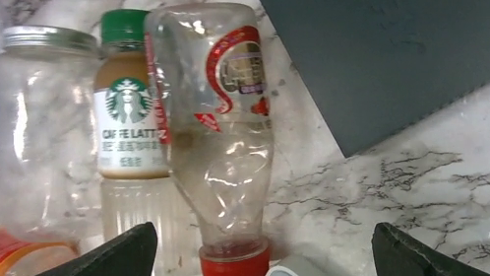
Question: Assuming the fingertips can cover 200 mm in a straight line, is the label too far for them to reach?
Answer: no

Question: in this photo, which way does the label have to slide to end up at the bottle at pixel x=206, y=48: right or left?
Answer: right

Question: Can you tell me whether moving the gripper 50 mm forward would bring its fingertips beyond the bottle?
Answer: no

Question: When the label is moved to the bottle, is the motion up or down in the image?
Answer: up

